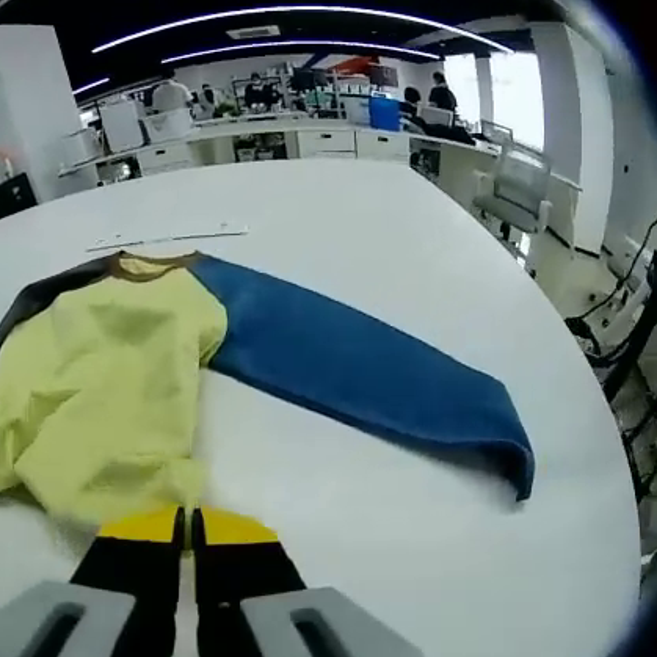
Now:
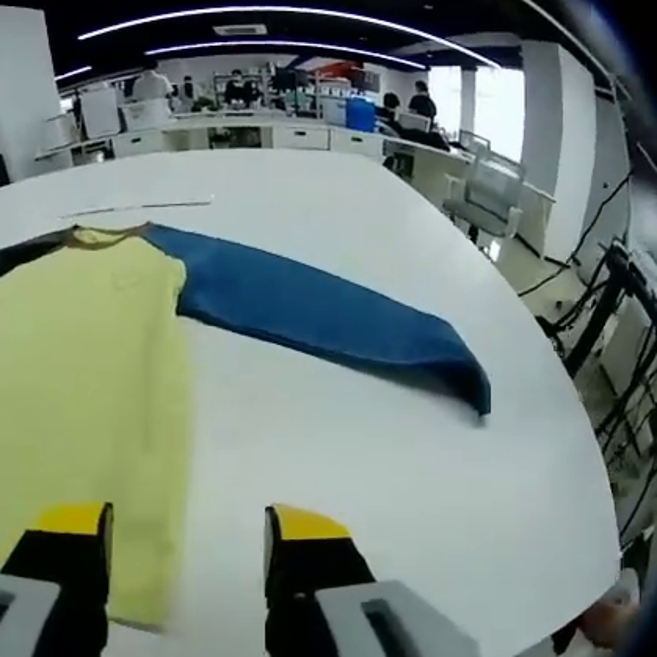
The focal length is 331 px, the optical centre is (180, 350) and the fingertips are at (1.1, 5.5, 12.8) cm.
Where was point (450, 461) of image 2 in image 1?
[484, 552]
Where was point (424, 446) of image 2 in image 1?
[461, 538]
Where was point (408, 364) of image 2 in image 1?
[454, 442]
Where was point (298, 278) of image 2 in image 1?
[342, 324]
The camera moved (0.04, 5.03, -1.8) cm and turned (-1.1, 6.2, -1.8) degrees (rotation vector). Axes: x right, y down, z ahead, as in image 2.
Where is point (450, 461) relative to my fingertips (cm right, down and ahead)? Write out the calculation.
Same point in image 1: (484, 552)
Lens distortion: too large to triangulate
Depth ≈ 14.7 cm
Right of the camera ≈ 16.9 cm
Down from the camera ≈ 6.9 cm
From the fingertips = (right, down, depth) - fingertips = (16.9, 6.9, 14.7) - (1.1, 5.5, 12.8) = (15.8, 1.4, 1.9) cm
Between the fingers? no
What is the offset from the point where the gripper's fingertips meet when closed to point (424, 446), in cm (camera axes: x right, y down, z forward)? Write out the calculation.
Same point in image 1: (461, 538)
Lens distortion: too large to triangulate
Depth ≈ 16.0 cm
Right of the camera ≈ 15.2 cm
Down from the camera ≈ 6.0 cm
From the fingertips = (right, down, depth) - fingertips = (15.2, 6.0, 16.0) - (1.1, 5.5, 12.8) = (14.1, 0.5, 3.2) cm
Between the fingers? no
